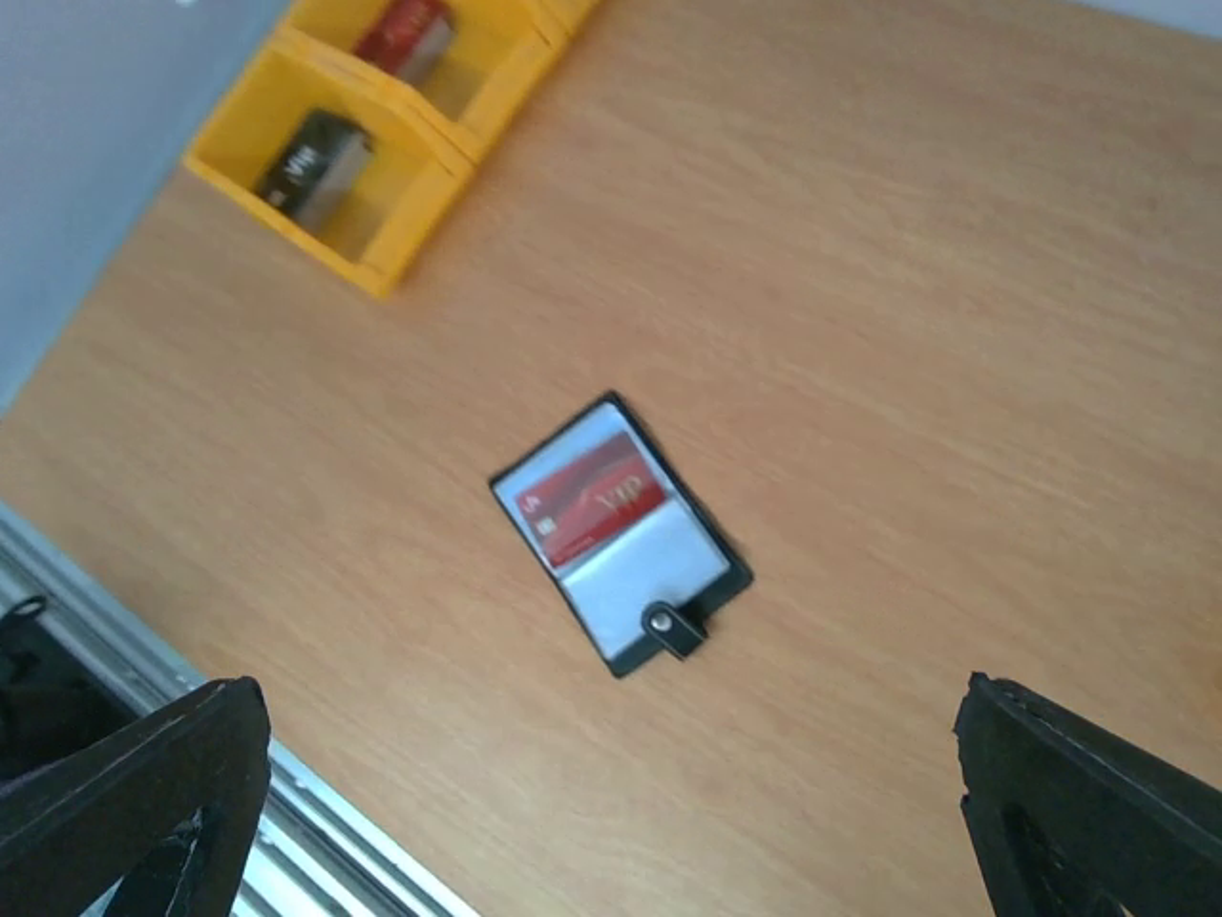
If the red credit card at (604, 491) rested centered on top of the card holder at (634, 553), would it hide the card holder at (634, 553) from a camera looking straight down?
No
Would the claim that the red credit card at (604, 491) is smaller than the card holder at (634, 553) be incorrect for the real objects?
No
